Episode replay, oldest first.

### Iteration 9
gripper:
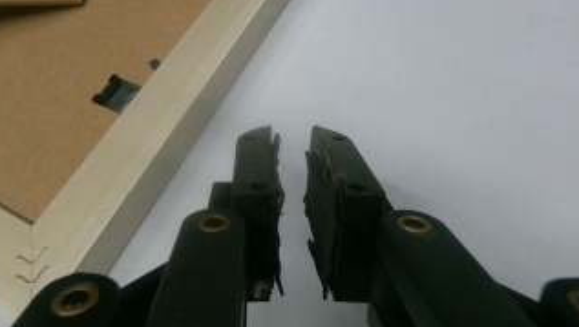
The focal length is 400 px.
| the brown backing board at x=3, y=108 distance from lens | 5.8 inches. |

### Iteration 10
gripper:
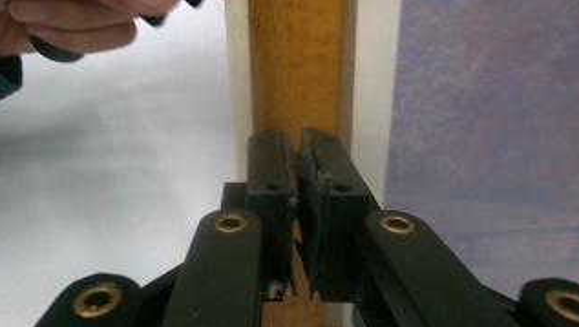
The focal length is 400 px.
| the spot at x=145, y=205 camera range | 8.8 inches. |
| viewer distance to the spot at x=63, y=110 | 10.5 inches. |
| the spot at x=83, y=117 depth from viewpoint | 10.4 inches. |
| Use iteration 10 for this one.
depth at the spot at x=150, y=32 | 13.0 inches. |
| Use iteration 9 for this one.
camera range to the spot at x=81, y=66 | 6.2 inches. |
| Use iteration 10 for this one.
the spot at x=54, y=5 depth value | 5.4 inches. |
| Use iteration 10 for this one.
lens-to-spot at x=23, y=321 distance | 7.2 inches. |
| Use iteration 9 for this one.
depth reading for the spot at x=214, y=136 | 6.2 inches. |
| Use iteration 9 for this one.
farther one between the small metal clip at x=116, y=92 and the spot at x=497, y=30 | The spot at x=497, y=30. |
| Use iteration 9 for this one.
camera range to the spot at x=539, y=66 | 6.7 inches. |
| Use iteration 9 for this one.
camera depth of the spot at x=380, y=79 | 6.7 inches. |
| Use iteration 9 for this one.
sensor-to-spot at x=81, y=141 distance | 5.5 inches. |
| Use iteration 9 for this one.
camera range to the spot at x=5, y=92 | 6.0 inches. |
